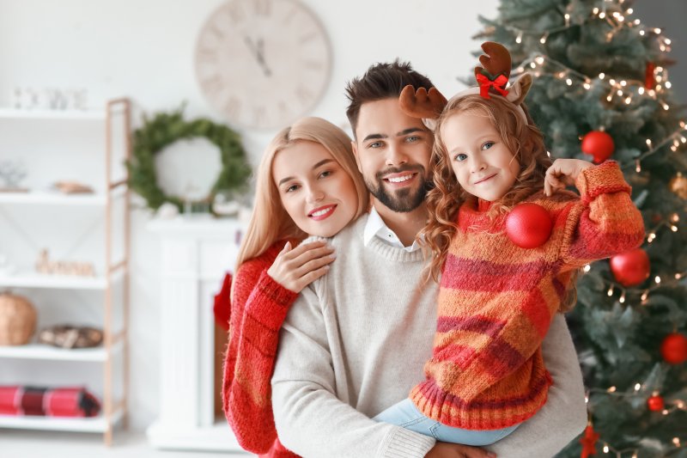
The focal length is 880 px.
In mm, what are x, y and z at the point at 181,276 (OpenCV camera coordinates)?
(-793, 231, 4312)

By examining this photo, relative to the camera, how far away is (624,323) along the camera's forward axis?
8.70 feet

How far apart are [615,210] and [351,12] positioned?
10.3ft

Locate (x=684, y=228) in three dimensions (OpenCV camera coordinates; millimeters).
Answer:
(1071, -3, 2762)

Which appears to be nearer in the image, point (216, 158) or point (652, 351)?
point (652, 351)

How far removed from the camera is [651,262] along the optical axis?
2.78m

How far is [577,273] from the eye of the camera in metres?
1.64

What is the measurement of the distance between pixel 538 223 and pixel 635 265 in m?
1.29

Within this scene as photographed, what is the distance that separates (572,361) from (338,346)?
444 mm

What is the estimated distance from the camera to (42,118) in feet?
14.8

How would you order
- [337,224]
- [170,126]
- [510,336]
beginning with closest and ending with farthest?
[510,336], [337,224], [170,126]

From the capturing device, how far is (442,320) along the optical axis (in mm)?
1578

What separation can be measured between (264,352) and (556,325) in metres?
0.56

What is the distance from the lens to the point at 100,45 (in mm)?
4492

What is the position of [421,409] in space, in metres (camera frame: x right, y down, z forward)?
(0.14, 0.32, 1.55)

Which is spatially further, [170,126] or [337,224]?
[170,126]

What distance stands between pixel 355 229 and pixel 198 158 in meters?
2.81

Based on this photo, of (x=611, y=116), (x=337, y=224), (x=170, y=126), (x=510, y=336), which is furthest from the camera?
(x=170, y=126)

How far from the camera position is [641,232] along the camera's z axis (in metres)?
1.41

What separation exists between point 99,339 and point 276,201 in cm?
286

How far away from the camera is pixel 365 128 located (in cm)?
170

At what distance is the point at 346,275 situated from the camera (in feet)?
5.70

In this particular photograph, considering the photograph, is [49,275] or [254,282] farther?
[49,275]
